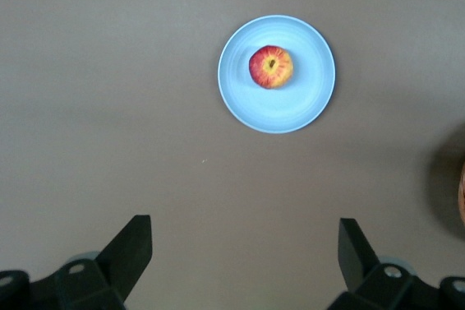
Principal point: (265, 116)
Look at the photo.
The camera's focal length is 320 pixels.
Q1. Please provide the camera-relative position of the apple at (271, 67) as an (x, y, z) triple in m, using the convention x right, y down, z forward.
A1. (0.009, -0.077, 0.501)

